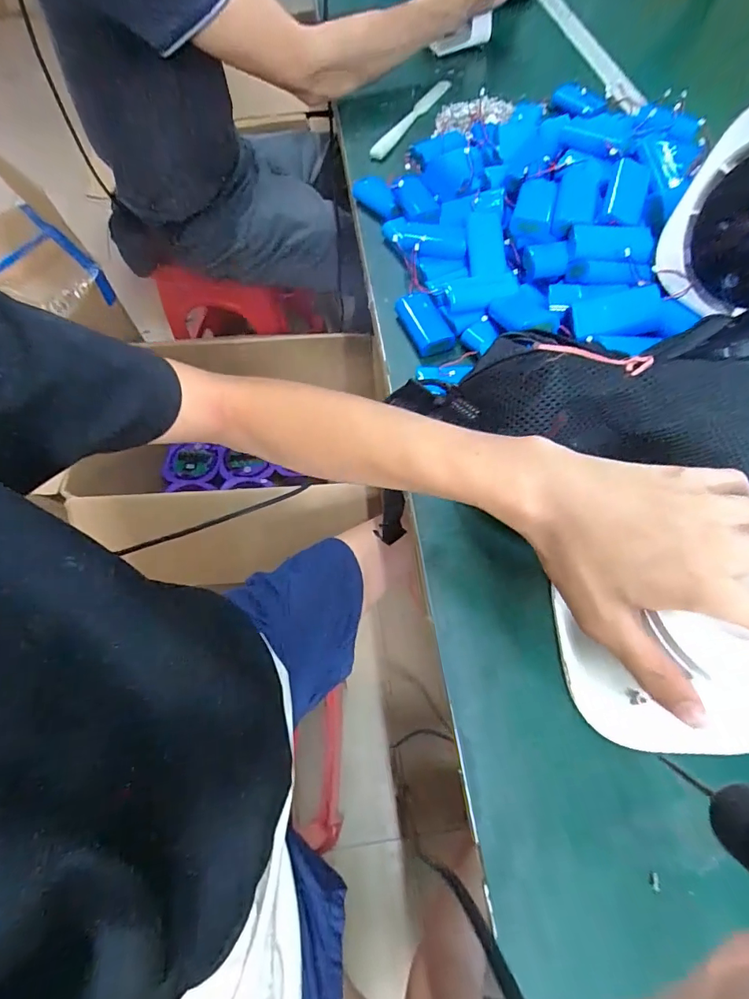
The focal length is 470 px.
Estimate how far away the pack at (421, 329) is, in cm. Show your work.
Edges: (406, 294), (442, 354)
Physical span ≈ 6.8 cm
Span in the image = √((442 − 406)² + (354 − 294)²) = 70 px
Depth = focal length × physical span / span in the image = 470 × 6.8 / 70 = 45.7 cm
